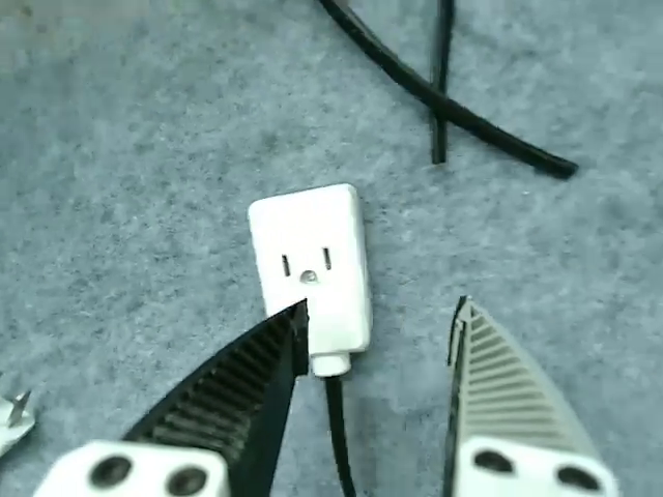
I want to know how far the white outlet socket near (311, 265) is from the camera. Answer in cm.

13.1 cm

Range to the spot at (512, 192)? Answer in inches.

5.5 in

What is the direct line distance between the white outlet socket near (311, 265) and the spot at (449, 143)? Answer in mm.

55 mm

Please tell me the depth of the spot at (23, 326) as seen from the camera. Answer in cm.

16.8 cm

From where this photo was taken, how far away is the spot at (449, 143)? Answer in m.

0.140 m

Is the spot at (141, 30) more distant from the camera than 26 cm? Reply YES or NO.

NO

